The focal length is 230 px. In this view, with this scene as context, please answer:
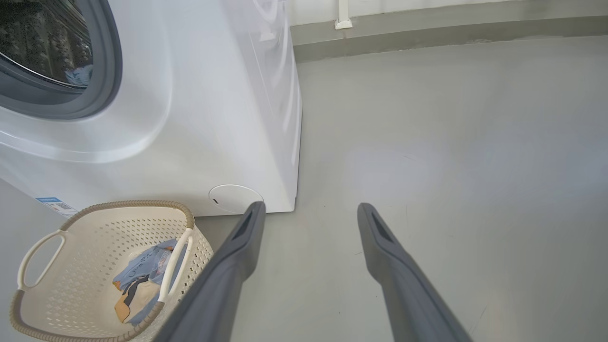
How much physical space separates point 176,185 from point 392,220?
0.42 m

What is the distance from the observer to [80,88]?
366mm

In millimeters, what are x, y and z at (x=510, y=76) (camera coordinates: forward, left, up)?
(705, -650, 296)

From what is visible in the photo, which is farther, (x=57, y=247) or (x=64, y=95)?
(x=57, y=247)

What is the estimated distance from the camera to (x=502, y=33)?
84.1 cm

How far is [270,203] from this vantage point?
48.0 cm

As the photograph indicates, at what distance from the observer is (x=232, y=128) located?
324mm

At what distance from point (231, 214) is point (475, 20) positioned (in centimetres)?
110.0

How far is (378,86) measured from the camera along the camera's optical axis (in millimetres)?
775

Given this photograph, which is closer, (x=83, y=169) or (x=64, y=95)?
(x=64, y=95)

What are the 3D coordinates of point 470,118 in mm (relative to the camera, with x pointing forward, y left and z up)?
(616, -449, 139)

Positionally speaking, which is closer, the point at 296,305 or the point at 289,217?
the point at 296,305

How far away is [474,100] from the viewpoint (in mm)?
660

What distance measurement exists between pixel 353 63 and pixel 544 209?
0.73 metres

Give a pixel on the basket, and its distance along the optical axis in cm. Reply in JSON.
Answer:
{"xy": [95, 223], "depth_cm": 44.9}

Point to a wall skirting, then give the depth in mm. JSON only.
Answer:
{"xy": [427, 28], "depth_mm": 849}

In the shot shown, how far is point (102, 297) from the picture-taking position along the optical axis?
45.5 centimetres

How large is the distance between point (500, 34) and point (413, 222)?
0.90 meters

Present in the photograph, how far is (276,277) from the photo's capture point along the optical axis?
43.3 cm
